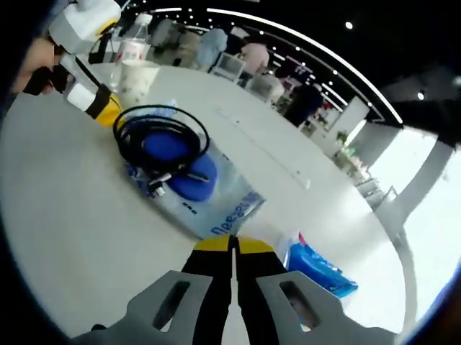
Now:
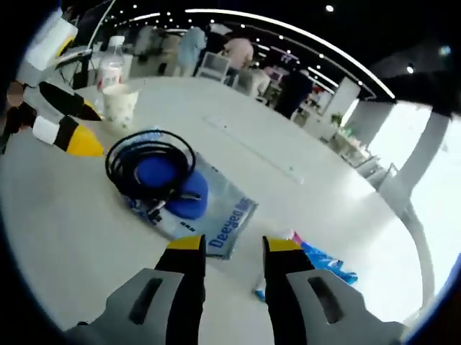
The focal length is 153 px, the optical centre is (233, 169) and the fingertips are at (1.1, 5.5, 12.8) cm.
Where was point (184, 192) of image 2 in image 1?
[192, 172]
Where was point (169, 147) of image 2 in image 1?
[182, 126]
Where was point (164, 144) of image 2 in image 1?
[178, 122]
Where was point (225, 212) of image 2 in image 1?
[231, 201]
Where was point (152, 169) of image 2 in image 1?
[162, 144]
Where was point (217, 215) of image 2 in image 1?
[223, 202]
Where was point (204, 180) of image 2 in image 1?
[214, 166]
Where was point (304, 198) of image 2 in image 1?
[308, 203]
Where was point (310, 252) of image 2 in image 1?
[312, 256]
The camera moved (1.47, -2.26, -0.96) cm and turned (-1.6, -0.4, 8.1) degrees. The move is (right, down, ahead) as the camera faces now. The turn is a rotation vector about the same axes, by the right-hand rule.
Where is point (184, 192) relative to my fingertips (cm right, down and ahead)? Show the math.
Match in image 1: (192, 172)
Lens distortion: small
With the camera's turn undone = (192, 172) rotated by (1.6, 0.4, -8.1) degrees = (194, 173)
Shift in y = 173 - 192 = -19 px
Pixels from centre = 173 - 169 = 4 px
Depth = (focal length * move down - pixels from centre * move ahead) / shift = (153 * (-2.26) - 4 * (-0.96)) / (-19) = (-345.78 - (-3.84)) / (-19) = -341.94 / (-19) = 18.0 cm
Right of the camera ≈ -6.0 cm
Down from the camera ≈ 2.9 cm
Offset = (right, down, depth) - fingertips = (-6.0, 2.9, 18.0) - (1.1, 5.5, 12.8) = (-7.1, -2.6, 5.2) cm
If I closed now, would that point be between the fingertips? no
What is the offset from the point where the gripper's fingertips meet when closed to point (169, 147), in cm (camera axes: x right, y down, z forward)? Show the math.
Match in image 1: (182, 126)
Lens distortion: small
With the camera's turn undone = (182, 126) rotated by (1.6, 0.4, -8.1) degrees = (177, 129)
Shift in y = 129 - 147 = -18 px
Pixels from centre = 129 - 169 = -40 px
Depth = (focal length * move down - pixels from centre * move ahead) / shift = (153 * (-2.26) - (-40) * (-0.96)) / (-18) = (-345.78 - 38.4) / (-18) = -384.18 / (-18) = 21.3 cm
Right of the camera ≈ -9.6 cm
Down from the camera ≈ -3.3 cm
Offset = (right, down, depth) - fingertips = (-9.6, -3.3, 21.3) - (1.1, 5.5, 12.8) = (-10.7, -8.8, 8.5) cm
If I closed now, would that point be between the fingertips? no
